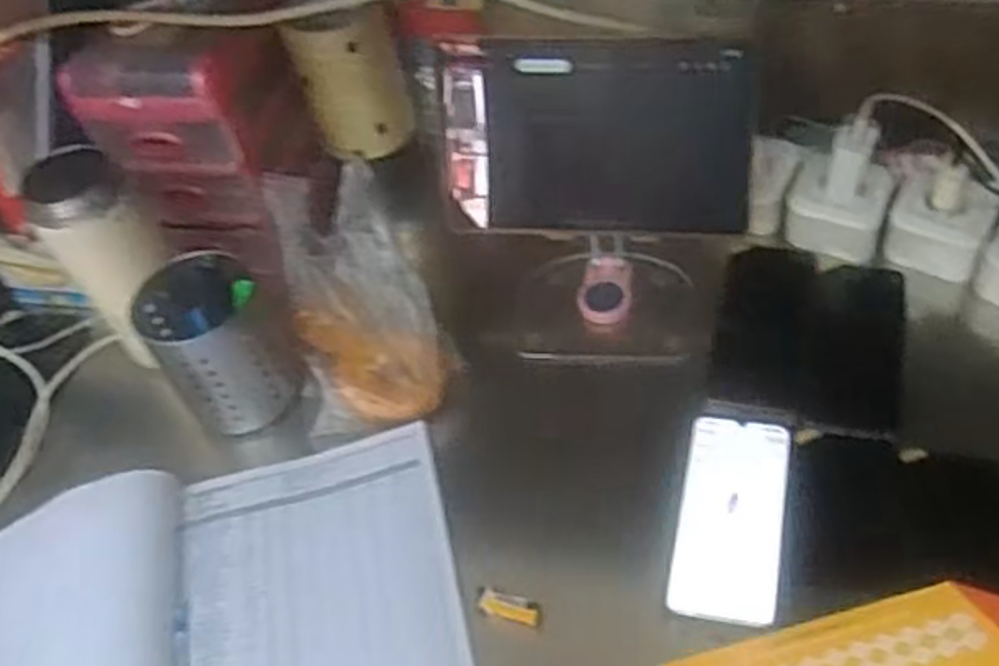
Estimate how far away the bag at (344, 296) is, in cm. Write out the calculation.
Edges: (347, 161), (407, 421)
True size parallel to the image plane ≈ 21.7 cm
Size in pixels = √((407 - 347)² + (421 - 161)²) = 267 px
Focal length ≈ 960 px
Depth = focal length × true size / size in pixels = 960 × 21.7 / 267 = 78.0 cm
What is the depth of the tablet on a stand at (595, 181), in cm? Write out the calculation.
Edges: (441, 175), (751, 175)
True size parallel to the image plane ≈ 25.5 cm
Size in pixels = 751 - 441 = 310 px
Depth = focal length × true size / size in pixels = 960 × 25.5 / 310 = 79.0 cm
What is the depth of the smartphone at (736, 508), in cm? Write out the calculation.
Edges: (743, 421), (719, 622)
True size parallel to the image plane ≈ 14.8 cm
Size in pixels = √((743 - 719)² + (622 - 421)²) = 202 px
Depth = focal length × true size / size in pixels = 960 × 14.8 / 202 = 70.3 cm
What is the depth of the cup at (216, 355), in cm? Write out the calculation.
Edges: (166, 263), (273, 424)
True size parallel to the image plane ≈ 15.7 cm
Size in pixels = √((273 - 166)² + (424 - 263)²) = 193 px
Depth = focal length × true size / size in pixels = 960 × 15.7 / 193 = 78.1 cm
